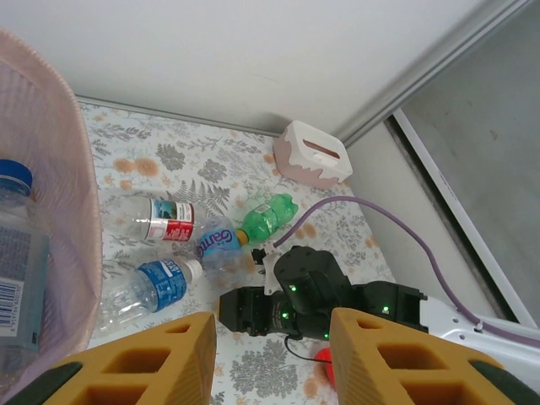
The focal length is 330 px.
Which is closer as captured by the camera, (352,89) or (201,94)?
(201,94)

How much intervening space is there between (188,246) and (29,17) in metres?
0.411

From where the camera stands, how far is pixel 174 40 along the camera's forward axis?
0.588 metres

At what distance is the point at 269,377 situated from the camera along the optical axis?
0.528m

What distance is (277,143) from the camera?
841mm

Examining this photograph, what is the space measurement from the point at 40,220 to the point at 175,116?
1.732 ft

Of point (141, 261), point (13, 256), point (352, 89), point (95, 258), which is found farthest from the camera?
point (352, 89)

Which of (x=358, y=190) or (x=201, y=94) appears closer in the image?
(x=201, y=94)

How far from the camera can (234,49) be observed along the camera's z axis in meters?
0.653

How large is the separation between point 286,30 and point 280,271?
499mm

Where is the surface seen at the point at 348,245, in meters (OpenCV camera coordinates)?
(0.210, 0.110, 0.844)

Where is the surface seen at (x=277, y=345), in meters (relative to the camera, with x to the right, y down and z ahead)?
(0.018, 0.244, 0.566)

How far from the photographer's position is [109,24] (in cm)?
52.4

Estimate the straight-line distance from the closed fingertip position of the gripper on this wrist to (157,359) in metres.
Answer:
0.034

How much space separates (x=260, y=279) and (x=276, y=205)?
147mm

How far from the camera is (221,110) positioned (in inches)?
31.55

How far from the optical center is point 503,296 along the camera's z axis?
812 millimetres

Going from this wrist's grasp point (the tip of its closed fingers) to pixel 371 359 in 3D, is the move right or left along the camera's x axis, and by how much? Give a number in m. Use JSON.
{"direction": "right", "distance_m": 0.018}

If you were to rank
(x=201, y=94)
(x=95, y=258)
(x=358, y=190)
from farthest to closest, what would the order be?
1. (x=358, y=190)
2. (x=201, y=94)
3. (x=95, y=258)

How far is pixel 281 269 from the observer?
1.306ft

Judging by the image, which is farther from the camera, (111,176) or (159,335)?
(111,176)

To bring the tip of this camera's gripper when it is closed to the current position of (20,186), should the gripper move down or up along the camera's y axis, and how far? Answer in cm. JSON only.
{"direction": "up", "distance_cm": 4.7}

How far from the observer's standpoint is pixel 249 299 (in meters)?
0.462

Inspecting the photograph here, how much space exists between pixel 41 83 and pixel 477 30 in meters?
0.956

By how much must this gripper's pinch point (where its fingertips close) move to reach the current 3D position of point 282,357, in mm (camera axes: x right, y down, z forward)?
(25, 228, 468)

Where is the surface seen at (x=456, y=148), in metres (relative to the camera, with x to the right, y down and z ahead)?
(0.510, -0.145, 0.886)

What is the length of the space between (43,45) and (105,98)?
0.142 metres
